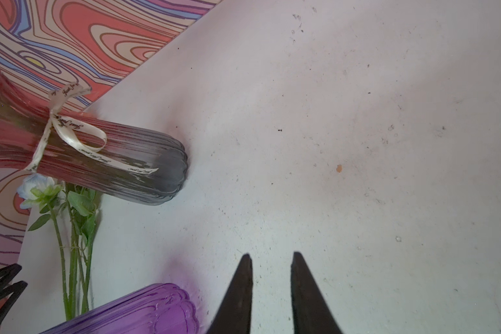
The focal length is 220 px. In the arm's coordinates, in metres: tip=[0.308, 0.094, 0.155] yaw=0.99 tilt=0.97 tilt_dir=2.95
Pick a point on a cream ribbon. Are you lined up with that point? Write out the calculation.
Cream ribbon: at (51, 114)
Spot straight below the gripper: (337, 250)
Gap right in the picture ≈ -0.225 m
Gap up in the picture ≈ 0.118 m
Picture right, in the arm's axes = (cos(yaw), sin(yaw)) = (cos(0.99), sin(0.99)) = (0.549, 0.836)
Picture up, in the arm's axes = (-sin(yaw), cos(yaw)) = (-0.836, 0.549)
Move = gap right × picture right + gap up × picture up = -0.225 × (0.549, 0.836) + 0.118 × (-0.836, 0.549) = (-0.222, -0.123) m
New position = tip + move = (0.308, 0.094) + (-0.222, -0.123) = (0.086, -0.029) m
Distance to move = √((-0.222)² + (-0.123)²) = 0.254 m
Lined up (within 0.02 m)? 0.254 ≥ 0.02, so no
